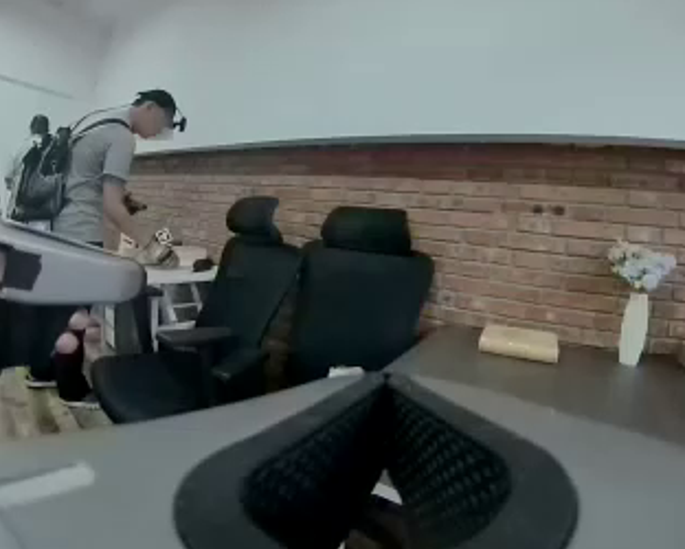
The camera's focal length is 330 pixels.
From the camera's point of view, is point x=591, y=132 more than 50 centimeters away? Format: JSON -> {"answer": true}
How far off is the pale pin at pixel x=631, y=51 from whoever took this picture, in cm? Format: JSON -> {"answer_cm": null}
